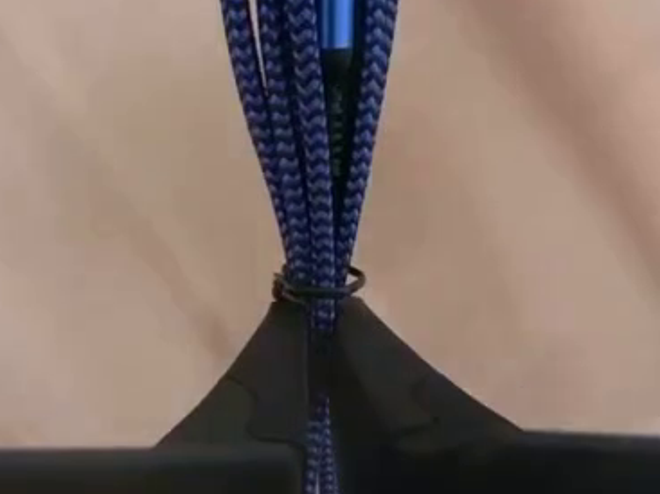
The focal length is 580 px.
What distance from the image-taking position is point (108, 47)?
16.1cm

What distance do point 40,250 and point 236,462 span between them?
161mm

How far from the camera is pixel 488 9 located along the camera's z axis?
0.611ft

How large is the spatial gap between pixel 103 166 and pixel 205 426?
0.13 m

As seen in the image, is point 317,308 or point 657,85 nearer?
point 317,308

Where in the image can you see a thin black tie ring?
(315, 281)

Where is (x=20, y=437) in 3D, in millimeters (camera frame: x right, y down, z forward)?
(-103, 64, 185)

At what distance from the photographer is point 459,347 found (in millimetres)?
233

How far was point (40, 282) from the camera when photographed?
0.17 m

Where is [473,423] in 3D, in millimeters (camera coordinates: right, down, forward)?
(15, 19, 67)

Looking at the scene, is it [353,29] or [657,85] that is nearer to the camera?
[353,29]

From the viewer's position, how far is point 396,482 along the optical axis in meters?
0.06

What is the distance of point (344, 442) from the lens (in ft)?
0.26

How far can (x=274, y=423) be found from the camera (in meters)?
0.06

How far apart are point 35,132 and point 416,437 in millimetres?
148

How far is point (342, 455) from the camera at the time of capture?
82 mm

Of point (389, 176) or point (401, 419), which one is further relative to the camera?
point (389, 176)
